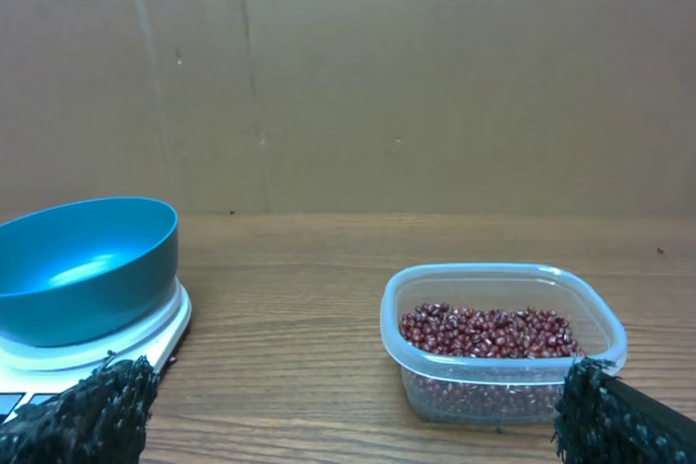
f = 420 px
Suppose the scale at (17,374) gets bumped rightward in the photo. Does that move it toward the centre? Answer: Yes
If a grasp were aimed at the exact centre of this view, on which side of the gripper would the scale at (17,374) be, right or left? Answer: Left
